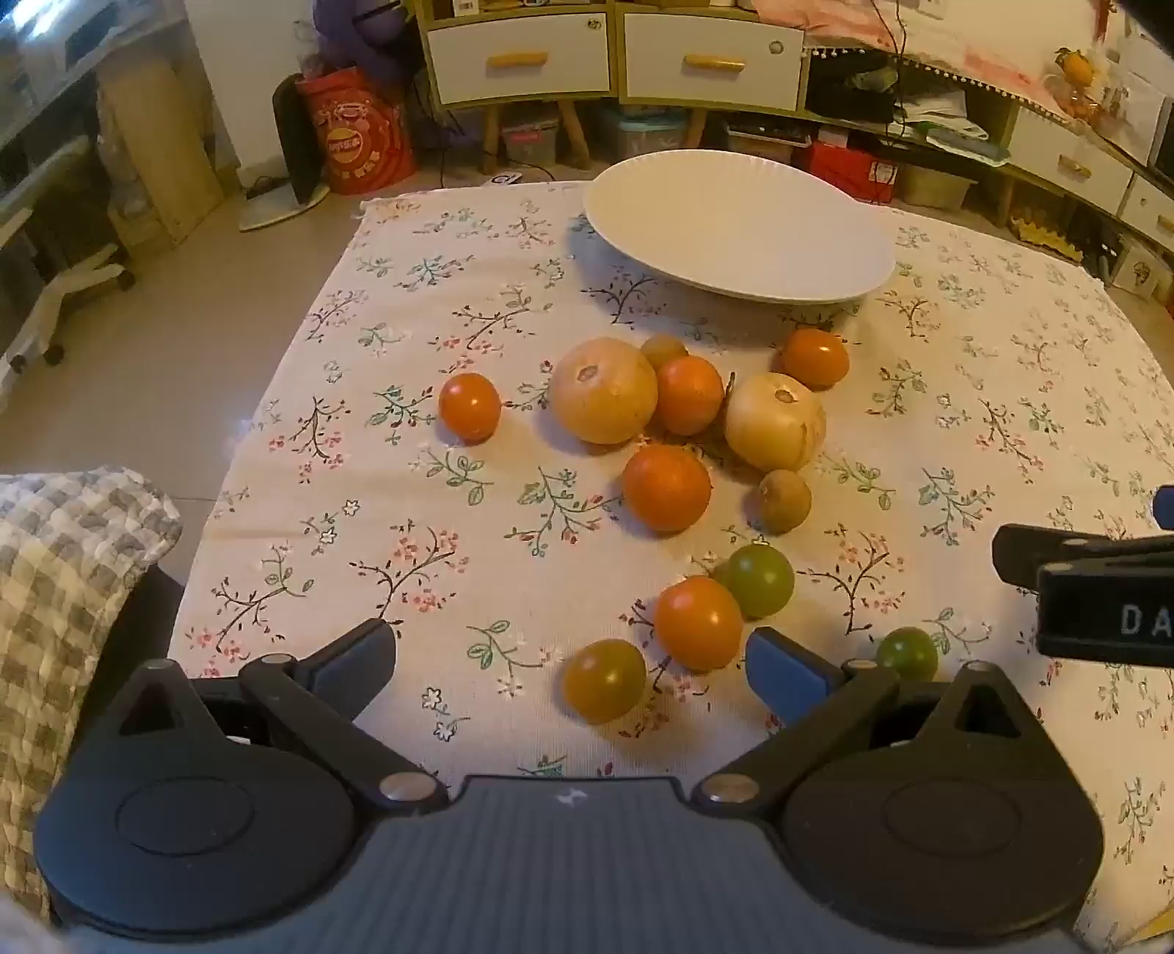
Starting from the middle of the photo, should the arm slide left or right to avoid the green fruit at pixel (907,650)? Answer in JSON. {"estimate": "left"}
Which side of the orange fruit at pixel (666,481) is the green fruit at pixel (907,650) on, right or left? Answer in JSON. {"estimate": "right"}
